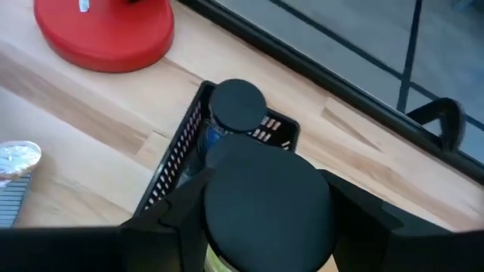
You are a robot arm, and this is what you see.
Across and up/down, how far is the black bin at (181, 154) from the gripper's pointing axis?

7.0 centimeters left, then 4.5 centimeters down.

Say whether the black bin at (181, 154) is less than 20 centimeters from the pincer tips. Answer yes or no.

Yes.

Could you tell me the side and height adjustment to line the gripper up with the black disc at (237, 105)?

1.4 centimeters left, then 1.2 centimeters up.

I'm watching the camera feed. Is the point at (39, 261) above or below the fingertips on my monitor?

Below.

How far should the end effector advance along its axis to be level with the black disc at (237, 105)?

Approximately 9.2 centimeters.

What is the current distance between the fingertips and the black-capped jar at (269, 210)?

Approximately 3.3 centimeters.

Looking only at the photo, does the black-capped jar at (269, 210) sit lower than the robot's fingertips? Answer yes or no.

Yes.

